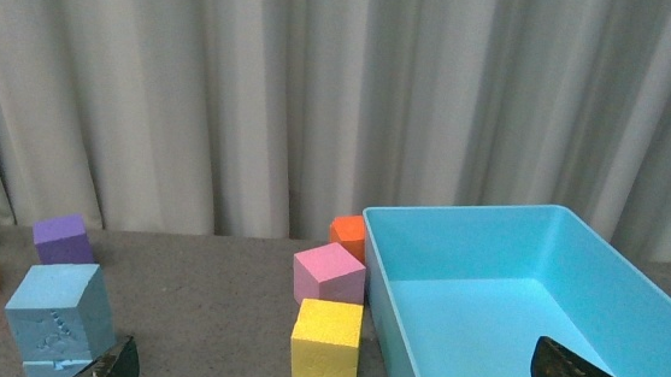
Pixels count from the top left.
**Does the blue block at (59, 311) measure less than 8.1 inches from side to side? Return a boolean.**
True

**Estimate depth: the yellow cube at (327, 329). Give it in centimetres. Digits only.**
42.8

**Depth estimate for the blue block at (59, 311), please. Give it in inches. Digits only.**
14.7

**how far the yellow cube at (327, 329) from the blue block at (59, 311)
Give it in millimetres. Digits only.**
222

